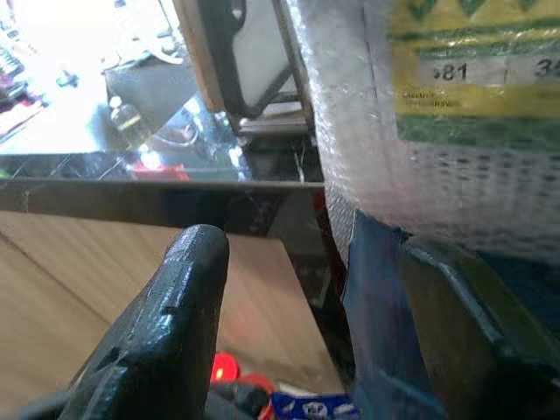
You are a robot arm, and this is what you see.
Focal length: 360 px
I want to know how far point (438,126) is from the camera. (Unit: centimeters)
14.2 cm.
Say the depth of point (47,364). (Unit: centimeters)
98.6 cm.
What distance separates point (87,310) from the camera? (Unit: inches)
41.3 in.
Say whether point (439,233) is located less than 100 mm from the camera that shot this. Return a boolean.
False
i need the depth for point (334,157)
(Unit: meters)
0.199 m.
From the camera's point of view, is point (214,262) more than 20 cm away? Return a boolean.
False
